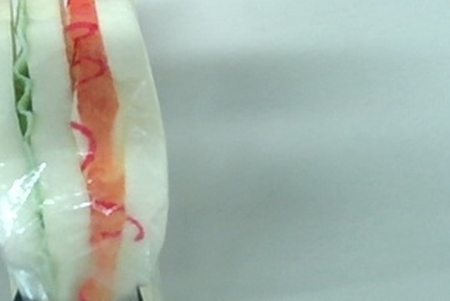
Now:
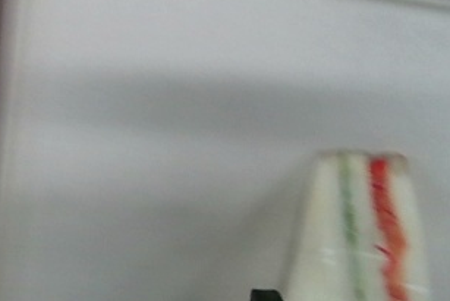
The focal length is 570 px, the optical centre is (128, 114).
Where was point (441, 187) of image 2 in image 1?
[367, 64]
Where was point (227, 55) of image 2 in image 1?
out of view
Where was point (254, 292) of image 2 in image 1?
on the gripper
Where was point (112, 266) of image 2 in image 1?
out of view
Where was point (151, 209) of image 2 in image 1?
hidden
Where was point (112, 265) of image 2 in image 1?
out of view
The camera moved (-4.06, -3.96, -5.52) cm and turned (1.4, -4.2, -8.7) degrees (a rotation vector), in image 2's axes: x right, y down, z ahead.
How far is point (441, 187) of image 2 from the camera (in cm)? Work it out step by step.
In image 1: (367, 64)
Lens distortion: small
With the camera's turn undone = (367, 64) rotated by (-1.4, 4.2, 8.7) degrees = (421, 118)
Parallax in y = 118 - 187 = -69 px
Pixels from centre = 118 - 114 = 4 px
Depth = (focal length × move down - pixels from centre × move ahead) / parallax = (570 × (-3.96) - 4 × (-5.52)) / (-69) = (-2257.2 - (-22.08)) / (-69) = -2235.12 / (-69) = 32.4 cm
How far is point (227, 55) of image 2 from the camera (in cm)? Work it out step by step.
In image 1: out of view, so can't triangulate
Depth by eye ≈ 30.9 cm
